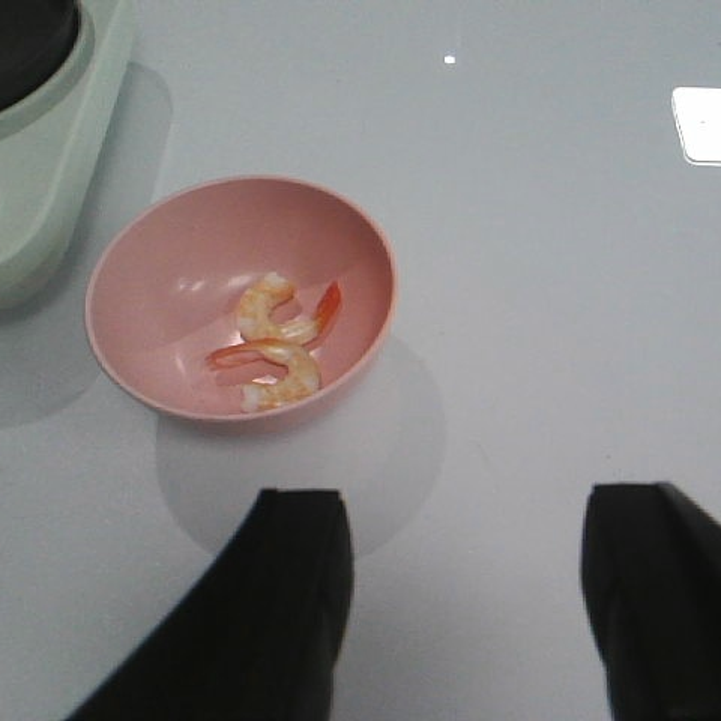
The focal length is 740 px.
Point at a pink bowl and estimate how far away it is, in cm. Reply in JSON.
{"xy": [167, 284], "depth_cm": 35.8}
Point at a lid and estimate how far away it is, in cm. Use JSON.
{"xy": [24, 36], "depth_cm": 41.5}
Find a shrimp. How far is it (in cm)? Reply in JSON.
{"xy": [262, 397], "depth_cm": 34.6}
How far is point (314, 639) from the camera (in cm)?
8.3
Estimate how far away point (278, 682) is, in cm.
7.4
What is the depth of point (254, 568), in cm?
8.8
